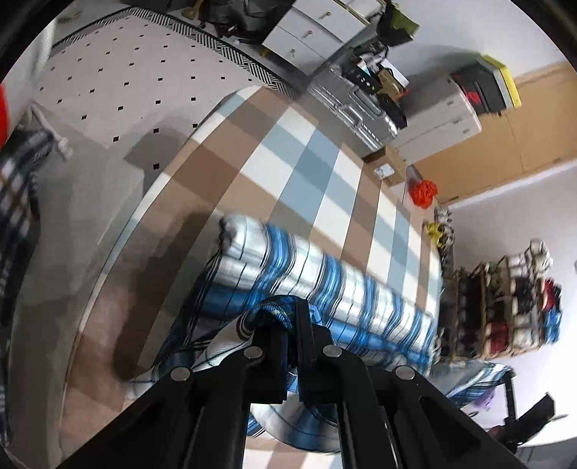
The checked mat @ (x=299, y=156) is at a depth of 0.32 meters.
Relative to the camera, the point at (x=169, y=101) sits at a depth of 0.65 meters.
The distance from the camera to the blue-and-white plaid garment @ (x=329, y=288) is 0.24 meters.
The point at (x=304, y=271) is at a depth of 0.23 meters.
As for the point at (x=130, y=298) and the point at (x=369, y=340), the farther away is the point at (x=369, y=340).
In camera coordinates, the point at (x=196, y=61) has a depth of 0.77 meters.
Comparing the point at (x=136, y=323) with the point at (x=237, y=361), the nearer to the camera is the point at (x=237, y=361).
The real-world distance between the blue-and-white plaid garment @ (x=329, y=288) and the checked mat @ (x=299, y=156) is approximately 0.19 meters.
